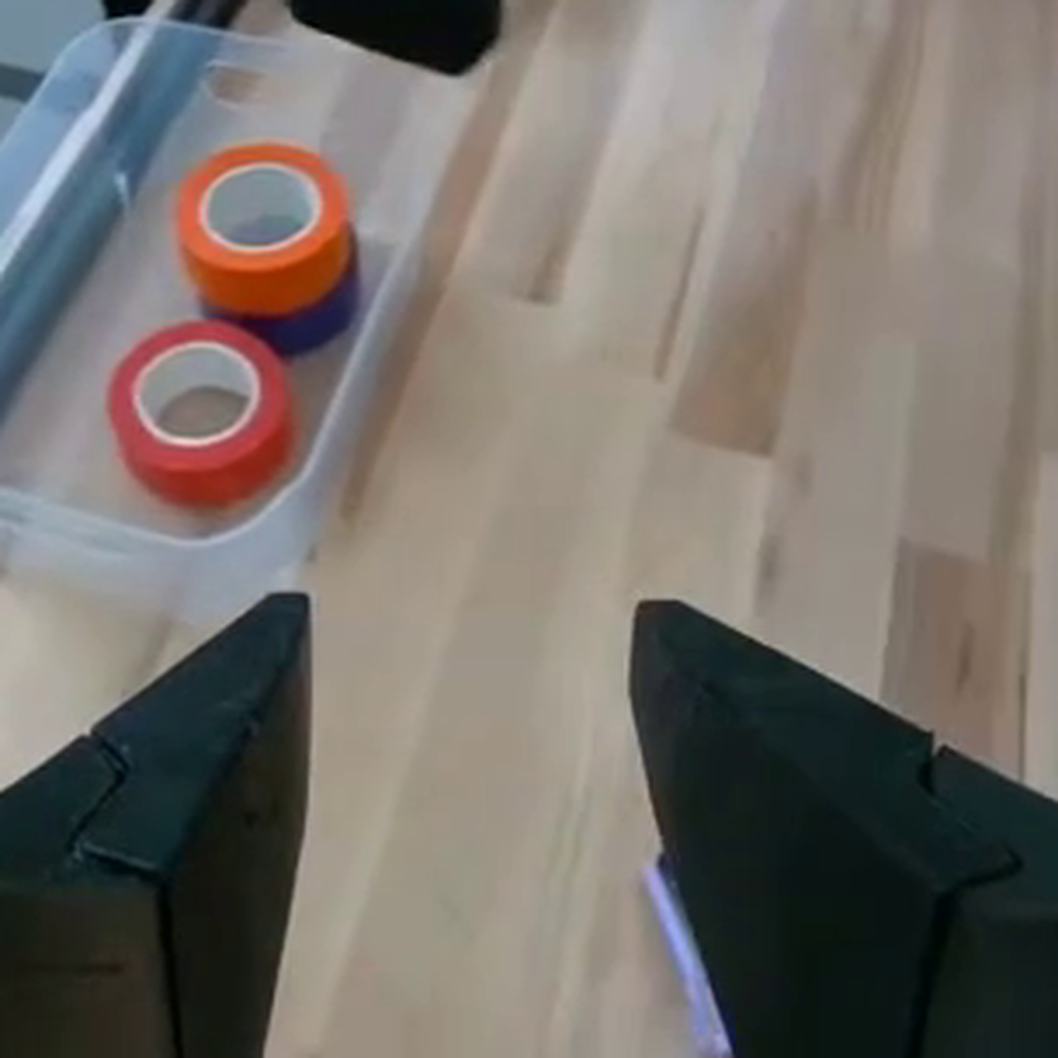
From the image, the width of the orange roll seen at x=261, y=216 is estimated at two inches.
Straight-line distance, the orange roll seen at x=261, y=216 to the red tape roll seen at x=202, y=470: four inches.
